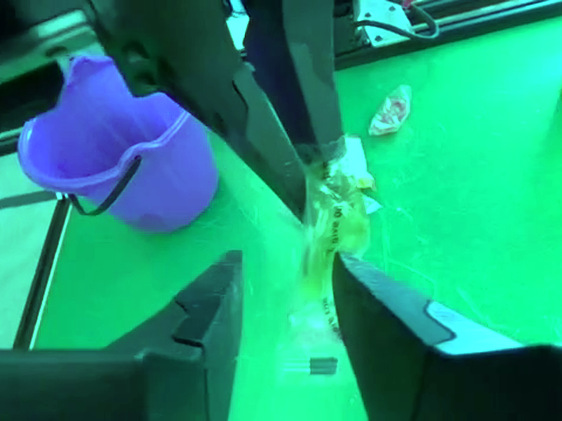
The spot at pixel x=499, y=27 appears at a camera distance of 18 inches.
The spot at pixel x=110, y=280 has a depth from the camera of 15 inches.
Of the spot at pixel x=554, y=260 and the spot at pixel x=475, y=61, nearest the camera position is the spot at pixel x=554, y=260.
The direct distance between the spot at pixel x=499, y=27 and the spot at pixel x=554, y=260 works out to 12 inches.
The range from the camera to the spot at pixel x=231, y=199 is 16 inches.
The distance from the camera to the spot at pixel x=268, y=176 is 4 inches.
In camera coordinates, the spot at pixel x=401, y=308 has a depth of 3 inches.
